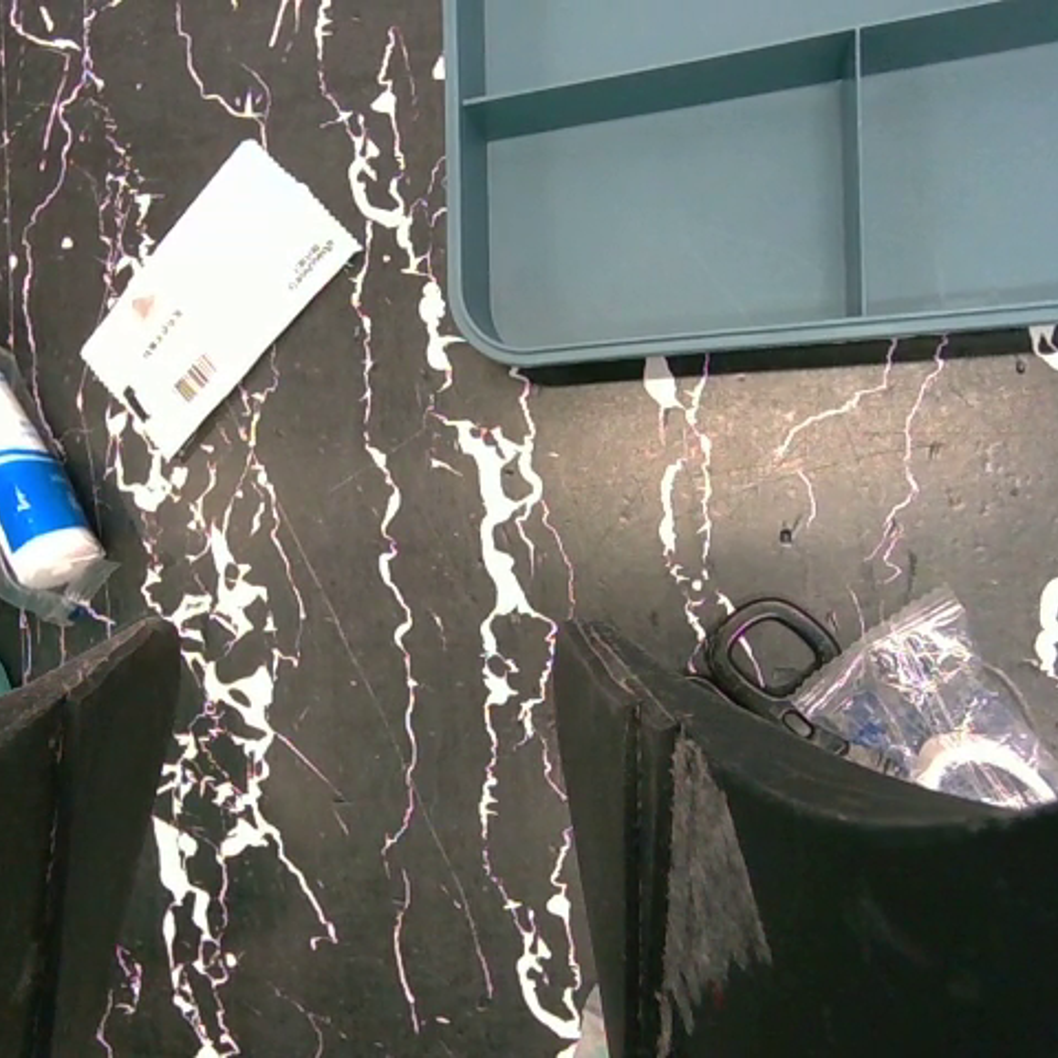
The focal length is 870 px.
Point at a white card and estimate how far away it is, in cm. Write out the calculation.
Pixel: (256, 247)
Edge pixels: (119, 398), (307, 188)
Apparent span = sqrt((307 - 119)^2 + (398 - 188)^2) = 282 px
Actual span: about 10.1 cm
Depth = focal length * actual span / apparent span = 870 * 10.1 / 282 = 31.2 cm
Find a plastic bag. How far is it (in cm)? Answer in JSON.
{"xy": [911, 693], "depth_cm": 21.7}
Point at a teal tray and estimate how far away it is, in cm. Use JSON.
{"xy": [706, 175], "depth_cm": 24.9}
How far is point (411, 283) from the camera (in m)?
0.282
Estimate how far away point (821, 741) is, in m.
0.233
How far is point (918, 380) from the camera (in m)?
0.233
